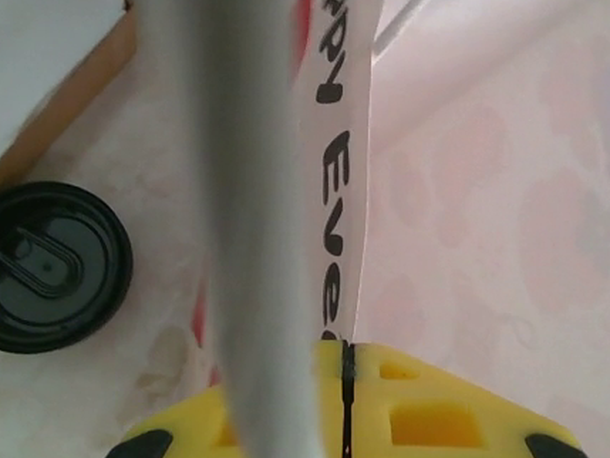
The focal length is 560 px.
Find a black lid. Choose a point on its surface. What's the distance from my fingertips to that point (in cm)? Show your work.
Where the fingertips would meet: pixel (349, 372), depth ≈ 9.4 cm
Black lid: pixel (39, 259), depth ≈ 30.6 cm
Ahead = object depth - fingertip depth = 30.6 - 9.4 = 21.2 cm
Right of the fingertips ≈ -16.9 cm
Down from the fingertips ≈ 1.6 cm
Distance = √(ahead² + right² + down²) = √(21.2² + (-16.9)² + 1.6²) = 27.2 cm
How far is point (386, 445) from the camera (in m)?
0.062
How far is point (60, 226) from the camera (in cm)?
31.5
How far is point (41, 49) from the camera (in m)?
0.313
